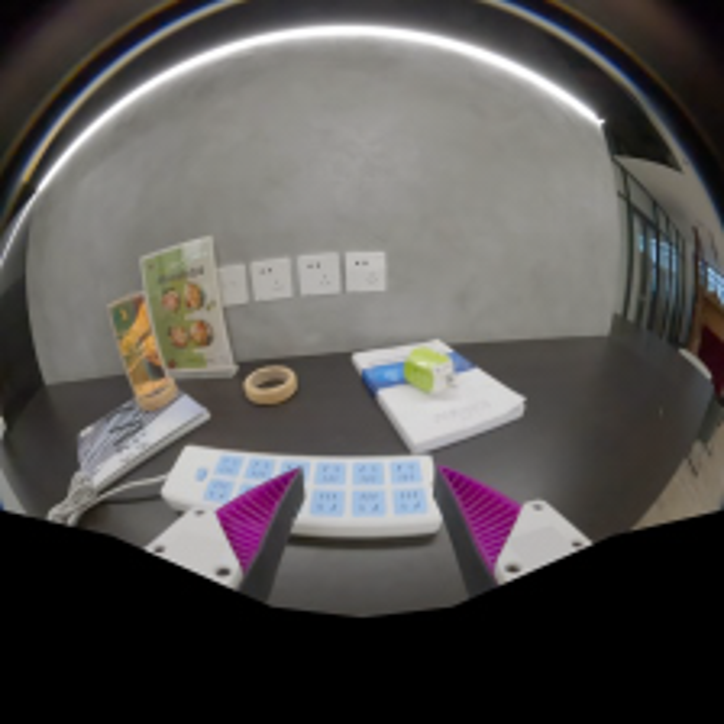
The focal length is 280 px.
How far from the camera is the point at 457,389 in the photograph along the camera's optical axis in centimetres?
46.8

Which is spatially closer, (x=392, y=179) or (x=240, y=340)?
(x=392, y=179)

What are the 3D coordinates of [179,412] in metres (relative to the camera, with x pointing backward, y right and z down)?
(-0.437, -0.338, 0.094)

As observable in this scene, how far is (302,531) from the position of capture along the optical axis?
0.244 meters

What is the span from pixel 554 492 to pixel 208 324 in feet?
2.235

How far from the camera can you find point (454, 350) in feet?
2.173

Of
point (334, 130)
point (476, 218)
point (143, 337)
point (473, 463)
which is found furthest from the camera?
point (476, 218)

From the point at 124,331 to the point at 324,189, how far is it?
489 mm

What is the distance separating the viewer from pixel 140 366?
414 millimetres

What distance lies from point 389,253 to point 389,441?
39.6 centimetres

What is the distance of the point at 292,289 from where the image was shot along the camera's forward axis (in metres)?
0.585

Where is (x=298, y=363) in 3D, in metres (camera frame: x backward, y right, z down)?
(-0.625, -0.142, 0.005)

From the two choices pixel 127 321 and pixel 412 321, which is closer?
pixel 127 321

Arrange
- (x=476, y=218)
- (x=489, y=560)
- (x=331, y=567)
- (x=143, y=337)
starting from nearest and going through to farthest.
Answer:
(x=489, y=560) < (x=331, y=567) < (x=143, y=337) < (x=476, y=218)

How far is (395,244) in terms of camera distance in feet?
1.888

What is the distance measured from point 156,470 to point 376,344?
1.747ft

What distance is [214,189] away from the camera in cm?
46.6

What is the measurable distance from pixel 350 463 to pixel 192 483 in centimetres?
19.4

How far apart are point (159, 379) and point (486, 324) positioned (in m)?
0.771

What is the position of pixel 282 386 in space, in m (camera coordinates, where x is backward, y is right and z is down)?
(-0.485, -0.140, 0.044)

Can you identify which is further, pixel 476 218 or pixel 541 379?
pixel 476 218

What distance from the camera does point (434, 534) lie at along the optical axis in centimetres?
24.9

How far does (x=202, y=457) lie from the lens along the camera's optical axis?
0.304 meters
